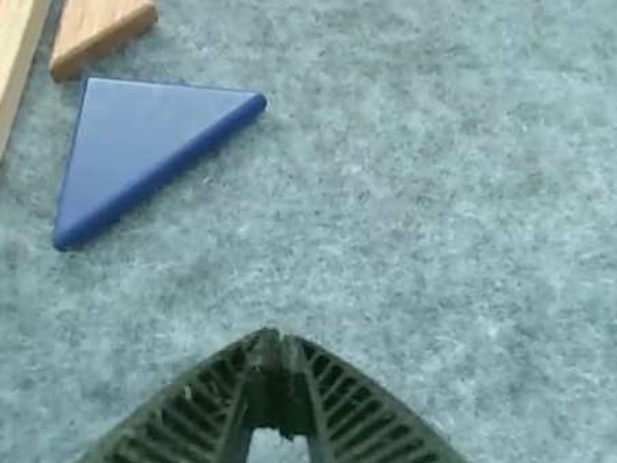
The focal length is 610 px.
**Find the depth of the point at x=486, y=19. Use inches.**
7.3 in.

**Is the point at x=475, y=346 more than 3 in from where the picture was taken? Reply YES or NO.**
YES.

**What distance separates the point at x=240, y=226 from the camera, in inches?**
6.3 in.

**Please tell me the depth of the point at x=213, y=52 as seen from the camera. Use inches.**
7.0 in.

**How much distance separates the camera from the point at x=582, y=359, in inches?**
6.0 in.

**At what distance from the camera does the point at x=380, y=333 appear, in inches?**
6.0 in.

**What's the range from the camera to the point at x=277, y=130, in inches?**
6.7 in.

